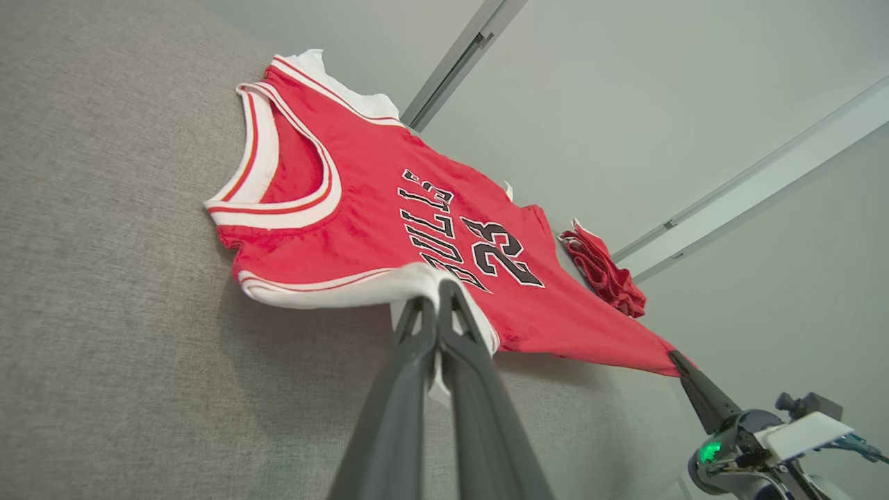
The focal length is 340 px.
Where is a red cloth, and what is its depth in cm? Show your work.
Location: (609, 278)
Opposite edges: (569, 231), (640, 315)
Size in the image = √((640 - 569)² + (315 - 231)²) = 110 px
Real size ≈ 19.2 cm
Distance = focal length · real size / size in the image = 340 · 19.2 / 110 = 59.3 cm
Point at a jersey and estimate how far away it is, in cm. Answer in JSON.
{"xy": [356, 217], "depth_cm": 26.3}
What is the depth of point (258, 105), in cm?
27.1
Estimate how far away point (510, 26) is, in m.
0.681
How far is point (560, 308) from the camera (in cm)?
34.3
